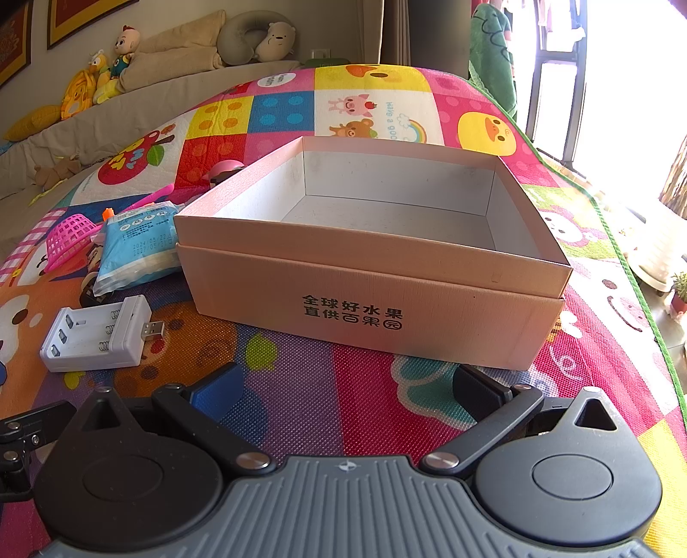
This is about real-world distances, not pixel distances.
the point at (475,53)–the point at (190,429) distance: 156.6 centimetres
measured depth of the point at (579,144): 188.3 centimetres
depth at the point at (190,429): 6.5 centimetres
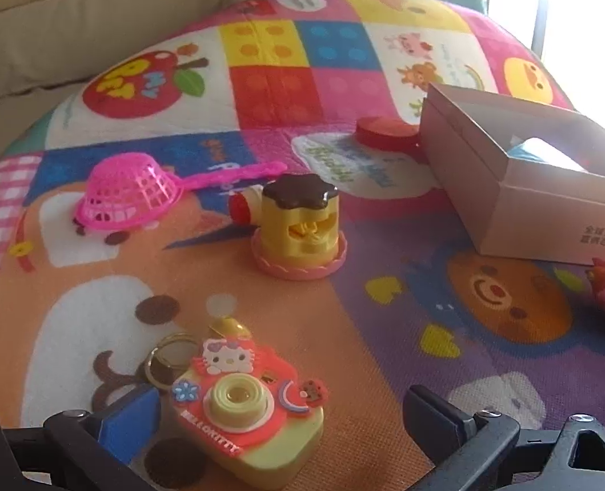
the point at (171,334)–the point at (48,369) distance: 6.2 centimetres
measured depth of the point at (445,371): 18.2 centimetres
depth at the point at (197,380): 13.7 centimetres
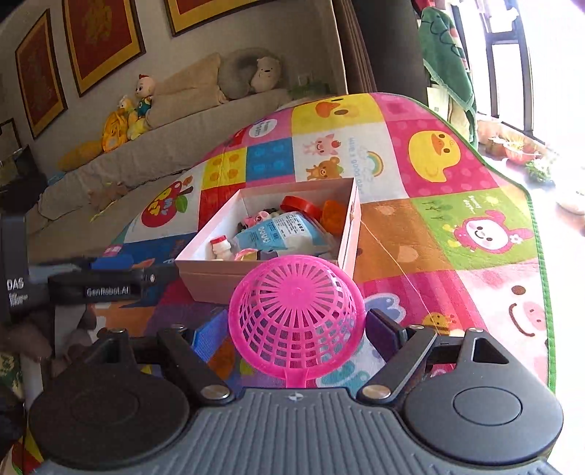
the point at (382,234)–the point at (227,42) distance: 137.1 centimetres
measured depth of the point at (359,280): 31.0 centimetres
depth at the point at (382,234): 37.1 centimetres
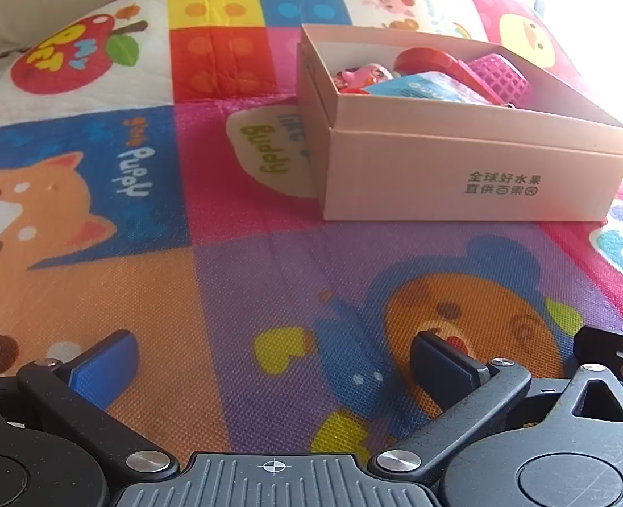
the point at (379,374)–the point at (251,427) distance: 5.1 centimetres
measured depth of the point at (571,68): 52.5 centimetres
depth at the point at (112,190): 23.4 centimetres
